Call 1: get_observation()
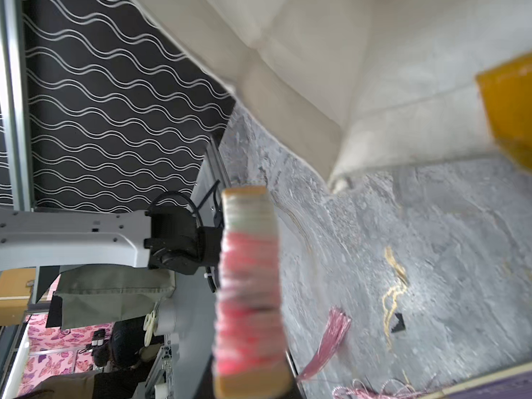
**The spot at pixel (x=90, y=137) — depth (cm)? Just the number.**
51.5

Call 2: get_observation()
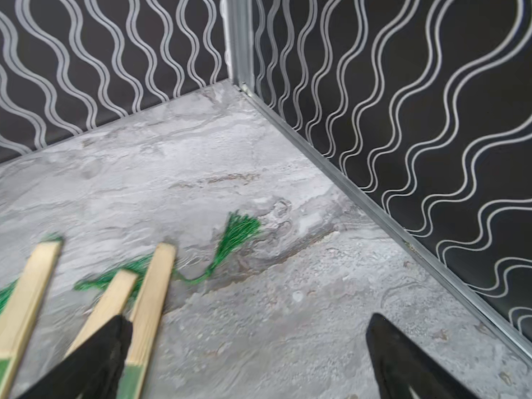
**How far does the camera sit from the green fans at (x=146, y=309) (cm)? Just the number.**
22.8

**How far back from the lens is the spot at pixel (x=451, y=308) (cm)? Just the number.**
24.9

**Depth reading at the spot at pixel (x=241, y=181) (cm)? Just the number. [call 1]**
45.3

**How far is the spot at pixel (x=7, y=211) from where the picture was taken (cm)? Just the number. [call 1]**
27.1

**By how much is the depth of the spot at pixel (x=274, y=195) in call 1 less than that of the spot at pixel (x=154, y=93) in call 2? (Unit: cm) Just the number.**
11.5

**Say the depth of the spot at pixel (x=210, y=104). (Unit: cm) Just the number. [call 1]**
56.6

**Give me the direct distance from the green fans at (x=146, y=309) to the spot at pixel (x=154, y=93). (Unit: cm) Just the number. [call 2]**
40.1

